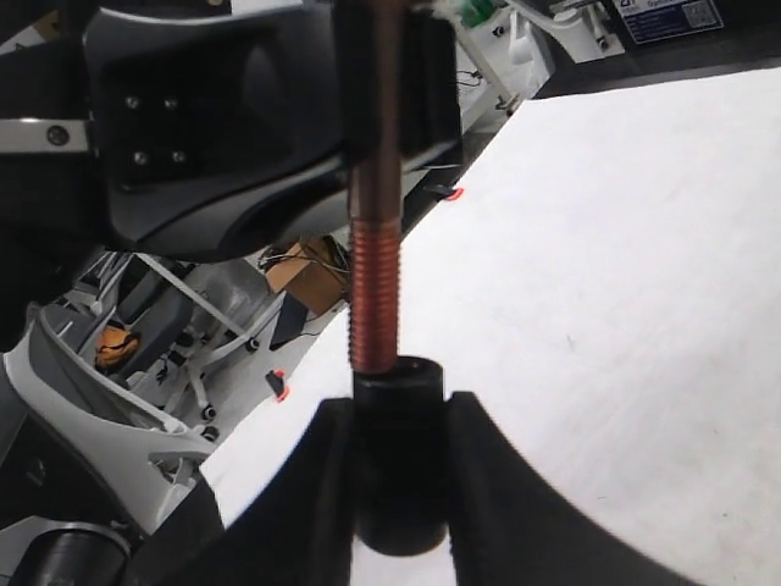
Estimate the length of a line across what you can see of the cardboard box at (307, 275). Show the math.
True size ≈ 28.1 cm
Opposite edges: (287, 253), (333, 305)
Size in the image = √((333 - 287)² + (305 - 253)²) = 69 px
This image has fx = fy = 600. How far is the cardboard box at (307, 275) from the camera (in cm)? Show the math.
Distance from the camera = focal length · true size / size in the image = 600 · 28.1 / 69 = 244.3 cm
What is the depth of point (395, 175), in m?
0.102
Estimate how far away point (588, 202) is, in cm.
52.6
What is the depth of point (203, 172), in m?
0.130
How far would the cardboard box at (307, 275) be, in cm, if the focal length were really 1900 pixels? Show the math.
Distance from the camera = focal length · true size / size in the image = 1900 · 28.1 / 69 = 773.8 cm
